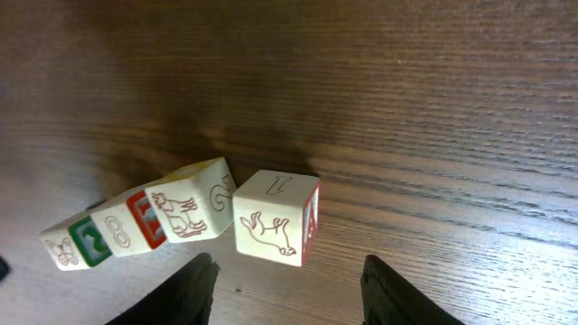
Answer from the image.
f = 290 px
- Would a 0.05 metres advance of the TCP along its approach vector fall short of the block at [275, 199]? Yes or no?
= no
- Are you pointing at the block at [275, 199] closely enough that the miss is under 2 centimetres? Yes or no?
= yes
